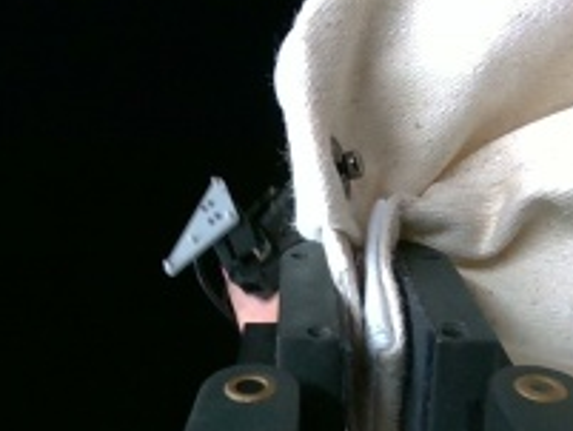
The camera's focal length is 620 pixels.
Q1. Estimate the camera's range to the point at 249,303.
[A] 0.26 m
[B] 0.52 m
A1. [B]

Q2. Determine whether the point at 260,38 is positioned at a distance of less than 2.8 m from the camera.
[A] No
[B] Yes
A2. [B]

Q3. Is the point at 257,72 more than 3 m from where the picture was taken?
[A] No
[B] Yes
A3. [A]

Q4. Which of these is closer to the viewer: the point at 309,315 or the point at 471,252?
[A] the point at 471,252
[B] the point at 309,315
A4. [B]

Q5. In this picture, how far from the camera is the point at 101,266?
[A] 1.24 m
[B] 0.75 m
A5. [A]

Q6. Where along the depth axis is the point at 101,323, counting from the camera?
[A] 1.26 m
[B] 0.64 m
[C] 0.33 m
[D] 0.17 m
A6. [A]

